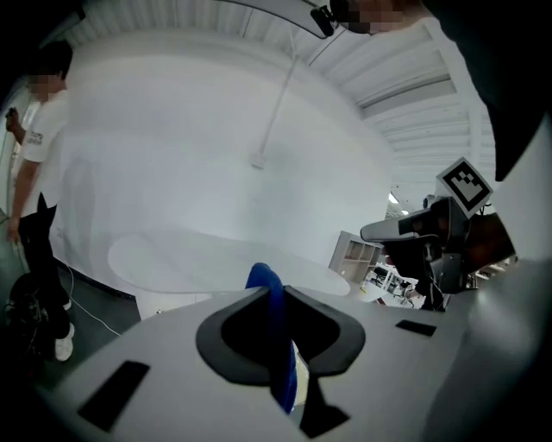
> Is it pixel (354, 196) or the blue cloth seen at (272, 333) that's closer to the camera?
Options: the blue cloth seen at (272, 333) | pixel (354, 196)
the blue cloth seen at (272, 333)
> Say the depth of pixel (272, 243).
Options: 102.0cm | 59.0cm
102.0cm
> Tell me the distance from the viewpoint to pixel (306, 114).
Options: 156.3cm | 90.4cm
90.4cm
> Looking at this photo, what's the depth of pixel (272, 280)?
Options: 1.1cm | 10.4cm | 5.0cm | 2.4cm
10.4cm
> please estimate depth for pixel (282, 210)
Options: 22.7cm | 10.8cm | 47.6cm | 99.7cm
99.7cm
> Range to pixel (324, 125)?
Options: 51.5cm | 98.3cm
98.3cm
